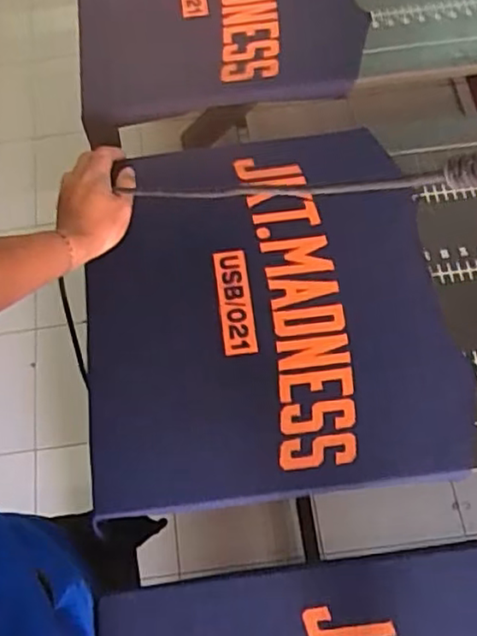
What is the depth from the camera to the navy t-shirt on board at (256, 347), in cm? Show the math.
Opposite edges: (87, 376), (473, 379)
Physical span across the view ≈ 39.2 cm
Apparent span = √((473 − 87)² + (379 − 376)²) = 386 px
Focal length ≈ 640 px
Distance = focal length × physical span ÷ apparent span = 640 × 39.2 ÷ 386 = 65.0 cm
